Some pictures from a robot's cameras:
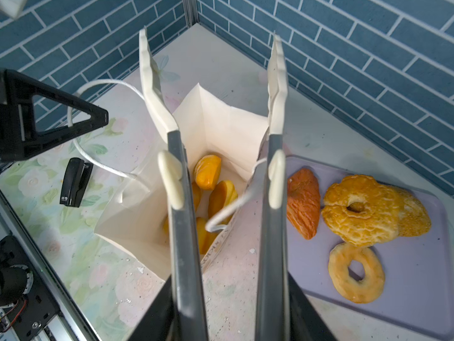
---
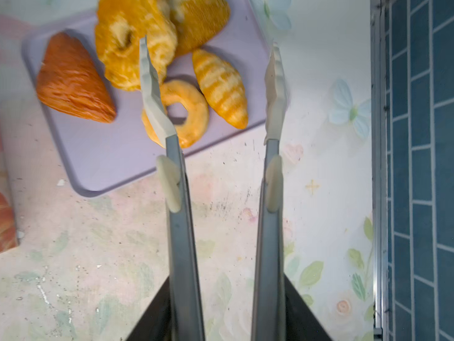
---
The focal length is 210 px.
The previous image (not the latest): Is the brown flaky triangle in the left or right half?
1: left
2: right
2: right
